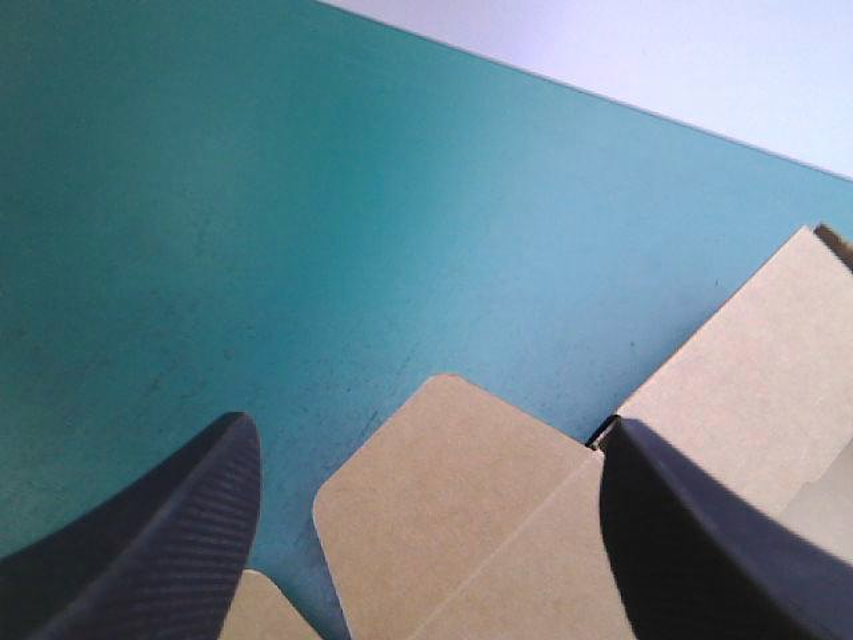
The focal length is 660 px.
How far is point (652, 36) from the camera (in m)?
0.629
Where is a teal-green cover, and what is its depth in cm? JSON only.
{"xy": [283, 210], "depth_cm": 54.4}
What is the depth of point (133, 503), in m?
0.087
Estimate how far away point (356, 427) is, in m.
0.469
